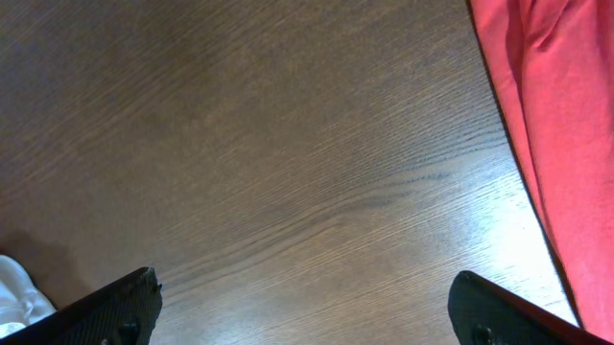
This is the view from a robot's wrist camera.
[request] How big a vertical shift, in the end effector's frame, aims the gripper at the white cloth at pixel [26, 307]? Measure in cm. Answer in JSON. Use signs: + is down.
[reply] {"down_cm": 21.3}
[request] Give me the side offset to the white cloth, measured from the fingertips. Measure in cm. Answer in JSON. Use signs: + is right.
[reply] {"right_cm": -31.4}
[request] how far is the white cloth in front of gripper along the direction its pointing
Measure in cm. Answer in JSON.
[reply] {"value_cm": 17.9}
